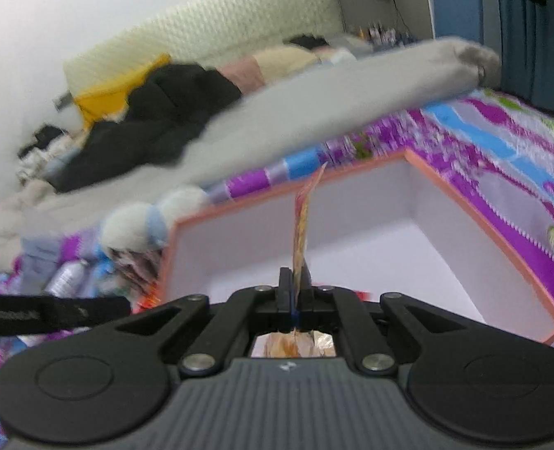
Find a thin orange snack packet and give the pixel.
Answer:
[303, 218]

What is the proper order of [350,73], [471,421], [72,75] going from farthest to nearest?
[72,75]
[350,73]
[471,421]

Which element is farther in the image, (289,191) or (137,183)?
(137,183)

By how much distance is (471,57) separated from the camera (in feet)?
2.30

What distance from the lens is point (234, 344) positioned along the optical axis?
6.8 centimetres

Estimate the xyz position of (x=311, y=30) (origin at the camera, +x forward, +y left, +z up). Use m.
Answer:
(1.626, -0.207, 1.210)

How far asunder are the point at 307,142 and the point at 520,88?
2.14 metres

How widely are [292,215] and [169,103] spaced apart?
2.142ft

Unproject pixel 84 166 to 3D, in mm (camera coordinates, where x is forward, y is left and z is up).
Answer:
(736, 549, 154)

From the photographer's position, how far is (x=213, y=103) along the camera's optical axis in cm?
86.5

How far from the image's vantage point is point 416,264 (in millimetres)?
378

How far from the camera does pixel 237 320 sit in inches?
3.07

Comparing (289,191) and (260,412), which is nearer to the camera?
(260,412)

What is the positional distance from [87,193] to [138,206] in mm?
346

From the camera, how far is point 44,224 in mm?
544

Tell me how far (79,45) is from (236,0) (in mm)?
1063

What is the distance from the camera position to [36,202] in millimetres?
810

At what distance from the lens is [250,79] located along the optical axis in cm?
103.8
